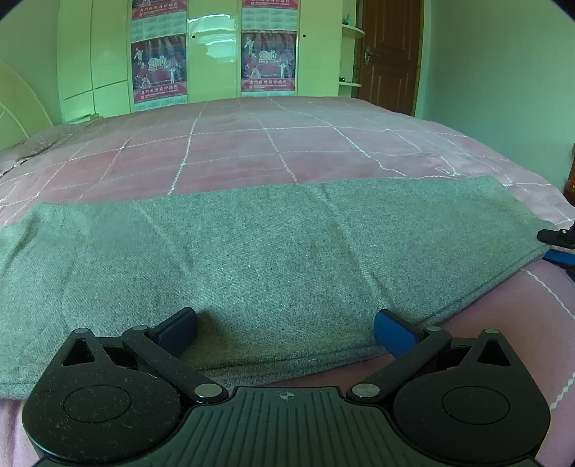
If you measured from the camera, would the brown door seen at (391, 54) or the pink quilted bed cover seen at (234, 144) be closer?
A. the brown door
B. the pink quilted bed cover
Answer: B.
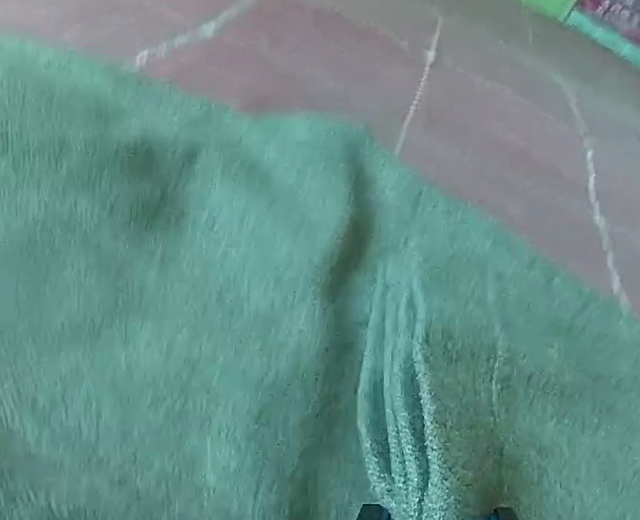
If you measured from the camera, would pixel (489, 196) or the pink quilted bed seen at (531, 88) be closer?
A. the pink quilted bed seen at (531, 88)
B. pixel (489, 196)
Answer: B.
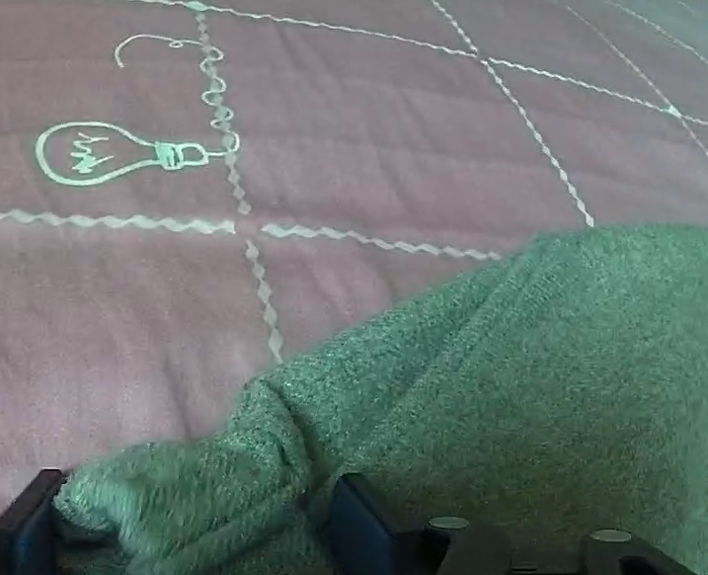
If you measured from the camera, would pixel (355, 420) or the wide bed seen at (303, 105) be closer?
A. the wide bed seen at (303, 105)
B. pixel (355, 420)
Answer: B.
